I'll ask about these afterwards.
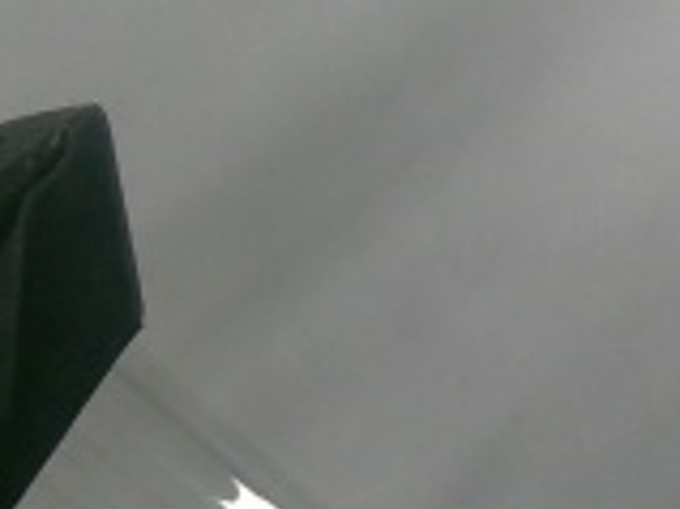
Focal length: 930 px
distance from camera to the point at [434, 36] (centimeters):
16.2
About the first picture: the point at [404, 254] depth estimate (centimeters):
17.3
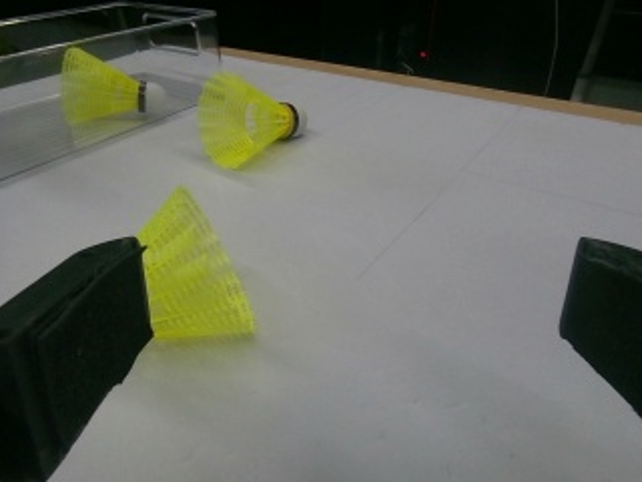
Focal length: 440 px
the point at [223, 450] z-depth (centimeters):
14.3
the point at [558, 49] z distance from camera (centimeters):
113.5
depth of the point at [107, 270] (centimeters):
7.3
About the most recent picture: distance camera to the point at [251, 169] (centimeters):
30.2
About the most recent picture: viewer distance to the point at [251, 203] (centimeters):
26.5
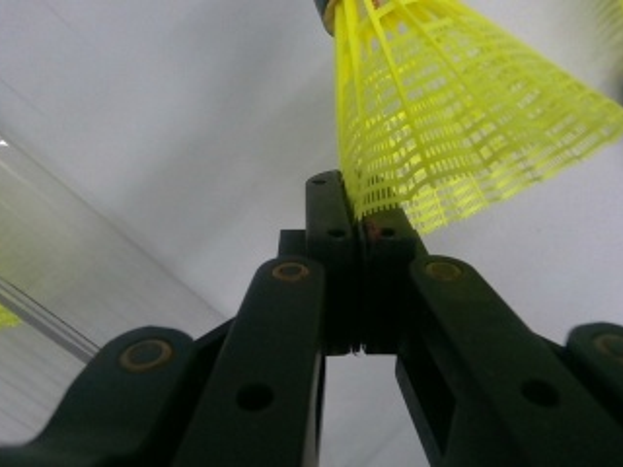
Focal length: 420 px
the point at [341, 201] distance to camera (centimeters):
10.4
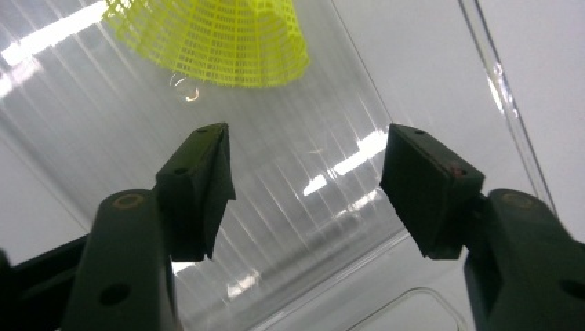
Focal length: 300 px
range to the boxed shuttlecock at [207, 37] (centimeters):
12.7
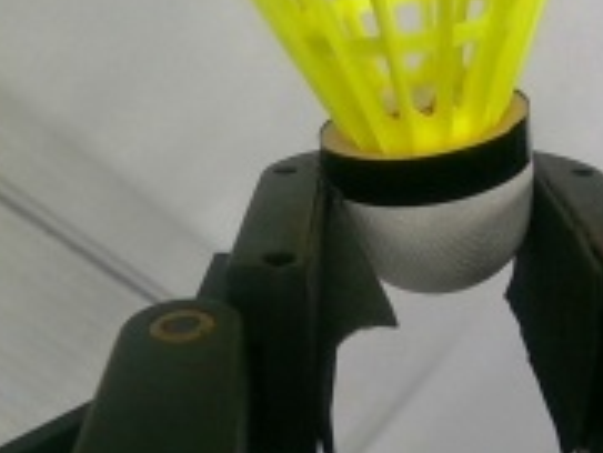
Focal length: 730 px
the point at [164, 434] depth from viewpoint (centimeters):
6.2
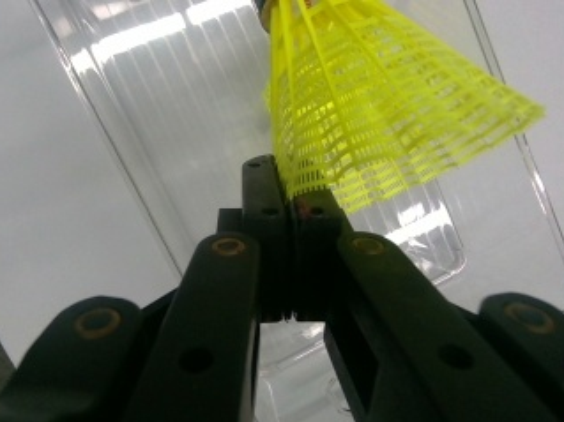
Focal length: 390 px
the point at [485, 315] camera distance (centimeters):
6.4
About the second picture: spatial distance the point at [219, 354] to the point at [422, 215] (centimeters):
13.9
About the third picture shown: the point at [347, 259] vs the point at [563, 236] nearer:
point at [347, 259]
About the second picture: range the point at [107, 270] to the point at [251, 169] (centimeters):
23.6
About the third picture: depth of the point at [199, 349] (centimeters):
6.5
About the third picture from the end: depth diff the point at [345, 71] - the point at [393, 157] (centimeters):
4.2
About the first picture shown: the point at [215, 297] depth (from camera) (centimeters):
17.5
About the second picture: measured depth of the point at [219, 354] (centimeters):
17.5
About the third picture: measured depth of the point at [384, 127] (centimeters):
9.4
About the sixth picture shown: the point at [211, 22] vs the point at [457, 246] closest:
point at [211, 22]
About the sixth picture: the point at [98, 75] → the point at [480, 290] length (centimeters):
26.8
